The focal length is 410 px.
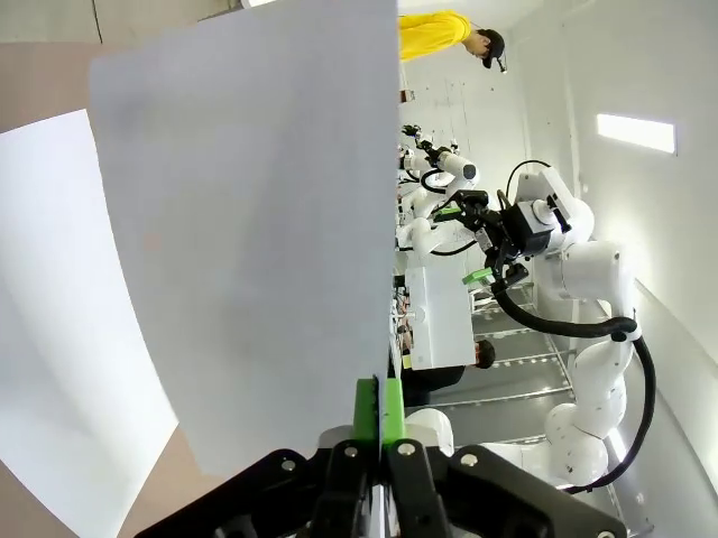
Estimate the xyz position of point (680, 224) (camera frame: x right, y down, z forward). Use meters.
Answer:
(2.663, -0.427, 2.497)

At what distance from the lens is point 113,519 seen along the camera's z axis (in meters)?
0.26

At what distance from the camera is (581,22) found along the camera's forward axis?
3209mm

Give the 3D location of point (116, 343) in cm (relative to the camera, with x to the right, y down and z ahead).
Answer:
(-21.8, 6.2, 33.3)

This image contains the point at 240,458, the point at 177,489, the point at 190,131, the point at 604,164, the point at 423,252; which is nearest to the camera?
the point at 190,131

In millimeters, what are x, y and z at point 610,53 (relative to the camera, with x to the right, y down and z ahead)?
(2502, -2156, 2911)

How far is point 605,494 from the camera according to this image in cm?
338.4

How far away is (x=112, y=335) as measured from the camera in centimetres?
32.9

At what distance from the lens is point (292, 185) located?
136mm

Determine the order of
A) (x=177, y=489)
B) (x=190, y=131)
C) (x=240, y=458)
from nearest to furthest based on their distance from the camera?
(x=190, y=131) < (x=240, y=458) < (x=177, y=489)

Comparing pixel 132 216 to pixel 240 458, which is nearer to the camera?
pixel 132 216

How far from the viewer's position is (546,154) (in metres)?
4.74

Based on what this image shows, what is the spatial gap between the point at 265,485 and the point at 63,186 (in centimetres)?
32.6

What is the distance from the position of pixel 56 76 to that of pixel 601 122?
446.1 cm

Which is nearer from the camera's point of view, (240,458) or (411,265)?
(240,458)

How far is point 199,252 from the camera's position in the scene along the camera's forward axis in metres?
0.15

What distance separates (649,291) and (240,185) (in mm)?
4034

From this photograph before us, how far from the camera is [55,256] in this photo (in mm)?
267

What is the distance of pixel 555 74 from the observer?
13.354 feet

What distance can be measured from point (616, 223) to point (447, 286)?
2.40 metres

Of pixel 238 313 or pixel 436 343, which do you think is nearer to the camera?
pixel 238 313

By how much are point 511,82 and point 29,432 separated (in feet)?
18.91

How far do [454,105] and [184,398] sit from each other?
5.36 m
